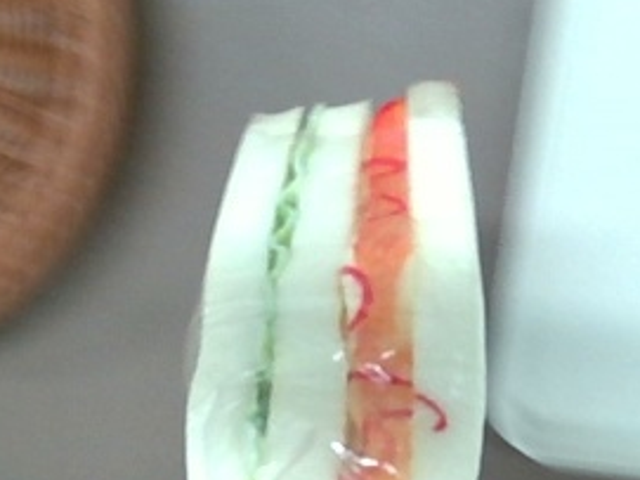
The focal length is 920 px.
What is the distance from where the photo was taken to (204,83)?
16.84 inches

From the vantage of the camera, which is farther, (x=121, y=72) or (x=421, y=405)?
(x=121, y=72)

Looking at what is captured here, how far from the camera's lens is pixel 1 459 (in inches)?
18.64

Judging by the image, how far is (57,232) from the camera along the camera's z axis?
39.2cm

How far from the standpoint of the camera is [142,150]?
43.6 cm

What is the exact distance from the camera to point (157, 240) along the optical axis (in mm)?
442

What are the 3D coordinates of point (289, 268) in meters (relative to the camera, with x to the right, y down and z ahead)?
(-0.005, 0.006, 0.171)

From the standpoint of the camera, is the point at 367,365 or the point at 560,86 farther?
the point at 560,86

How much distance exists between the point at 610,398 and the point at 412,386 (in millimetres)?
299

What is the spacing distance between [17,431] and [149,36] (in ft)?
0.678

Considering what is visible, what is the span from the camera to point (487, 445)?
0.435 m

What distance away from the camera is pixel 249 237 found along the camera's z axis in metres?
0.178

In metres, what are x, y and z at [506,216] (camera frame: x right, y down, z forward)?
(0.085, -0.010, 0.416)

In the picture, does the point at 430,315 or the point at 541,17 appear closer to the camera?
the point at 430,315

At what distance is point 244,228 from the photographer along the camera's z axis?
18.0 centimetres

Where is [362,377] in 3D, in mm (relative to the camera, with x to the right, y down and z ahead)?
(7, 23, 154)

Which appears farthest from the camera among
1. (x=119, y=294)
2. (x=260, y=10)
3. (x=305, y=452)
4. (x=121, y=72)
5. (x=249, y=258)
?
(x=119, y=294)

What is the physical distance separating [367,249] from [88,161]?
24.0 cm

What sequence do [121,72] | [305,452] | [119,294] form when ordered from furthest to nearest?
[119,294] > [121,72] > [305,452]

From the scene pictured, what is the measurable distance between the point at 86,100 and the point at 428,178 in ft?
0.750

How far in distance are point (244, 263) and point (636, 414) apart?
1.004ft

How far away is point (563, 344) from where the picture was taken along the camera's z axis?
0.420m

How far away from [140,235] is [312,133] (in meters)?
0.258
